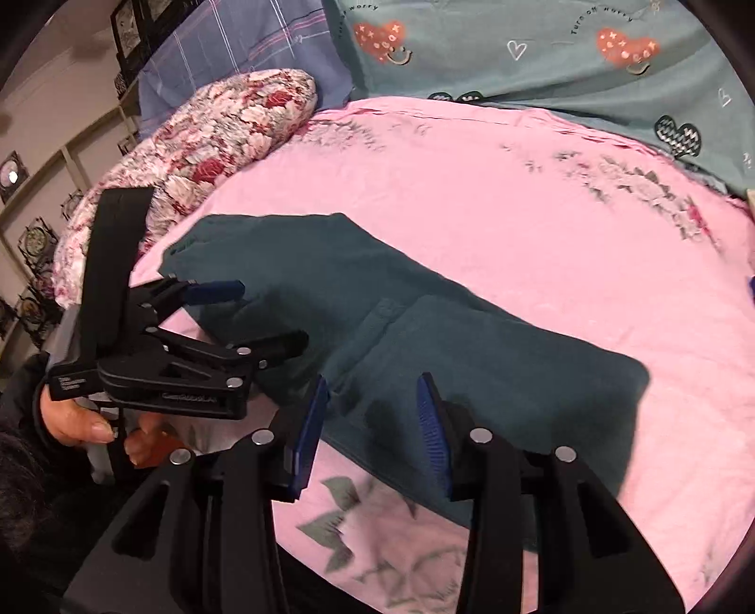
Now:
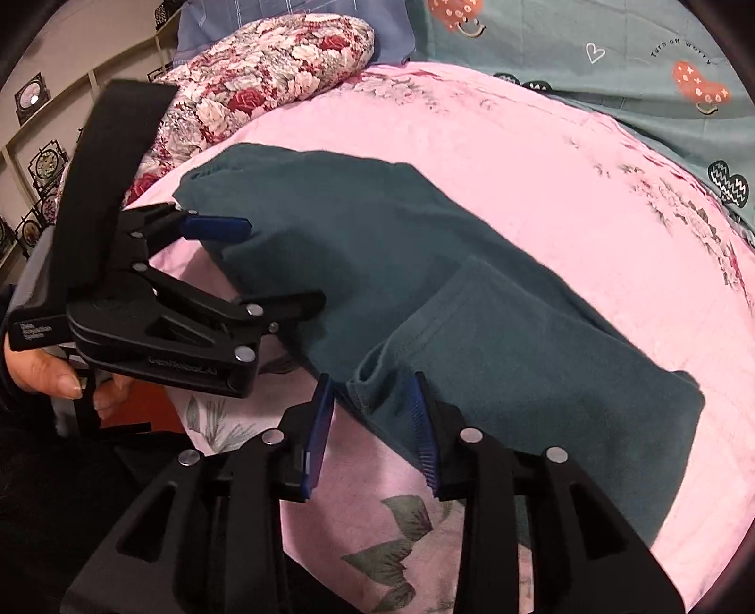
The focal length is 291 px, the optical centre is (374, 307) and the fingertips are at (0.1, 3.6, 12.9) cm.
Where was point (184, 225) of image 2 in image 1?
[186, 294]
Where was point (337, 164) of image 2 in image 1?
[287, 224]
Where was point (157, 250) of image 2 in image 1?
[164, 317]
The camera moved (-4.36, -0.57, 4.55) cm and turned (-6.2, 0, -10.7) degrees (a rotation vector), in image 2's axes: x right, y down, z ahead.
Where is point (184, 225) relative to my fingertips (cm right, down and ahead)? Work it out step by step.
Match in image 1: (186, 294)
Lens distortion: too large to triangulate
Depth: about 15.6 cm
Right of the camera: about -12.5 cm
Down from the camera: about -5.4 cm
Offset = (right, down, depth) - fingertips = (-12.5, -5.4, 15.6) - (0.1, 3.6, 12.9) = (-12.6, -9.0, 2.7) cm
If I closed now, would that point be between the fingertips? no
